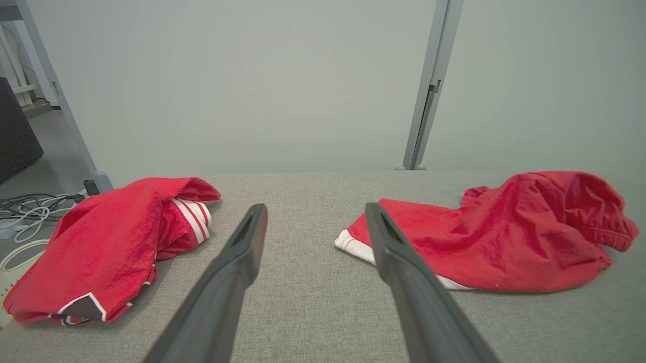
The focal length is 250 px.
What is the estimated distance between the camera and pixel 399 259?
0.249 feet

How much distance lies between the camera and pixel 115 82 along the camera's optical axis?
23.93 inches

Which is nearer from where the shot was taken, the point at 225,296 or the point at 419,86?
the point at 225,296

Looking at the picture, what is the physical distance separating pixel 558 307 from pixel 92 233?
1.552 ft

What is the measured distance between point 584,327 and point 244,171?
76.5 centimetres

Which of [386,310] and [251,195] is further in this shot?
[251,195]

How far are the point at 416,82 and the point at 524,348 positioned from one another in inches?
25.59

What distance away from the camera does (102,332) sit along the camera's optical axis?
0.698 feet

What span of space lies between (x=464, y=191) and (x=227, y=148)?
619mm

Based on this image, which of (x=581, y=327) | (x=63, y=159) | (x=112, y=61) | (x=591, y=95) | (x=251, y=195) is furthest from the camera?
(x=63, y=159)

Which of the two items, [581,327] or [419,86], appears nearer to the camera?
[581,327]

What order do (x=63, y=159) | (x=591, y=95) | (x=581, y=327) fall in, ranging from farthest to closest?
(x=63, y=159)
(x=591, y=95)
(x=581, y=327)

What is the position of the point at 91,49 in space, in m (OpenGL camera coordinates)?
(-0.559, 0.352, -0.563)

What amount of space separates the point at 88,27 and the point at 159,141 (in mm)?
300

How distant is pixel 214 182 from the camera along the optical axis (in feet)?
1.47

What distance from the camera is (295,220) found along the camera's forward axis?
1.120 feet

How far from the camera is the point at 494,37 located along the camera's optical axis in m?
0.63

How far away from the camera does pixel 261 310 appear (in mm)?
231

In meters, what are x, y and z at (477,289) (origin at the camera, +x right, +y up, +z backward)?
(0.159, -0.099, -0.251)

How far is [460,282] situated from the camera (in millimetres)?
247

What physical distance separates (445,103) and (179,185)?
0.73 meters

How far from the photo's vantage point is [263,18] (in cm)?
56.9

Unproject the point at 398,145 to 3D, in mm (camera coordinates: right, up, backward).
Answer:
(235, 150, -770)
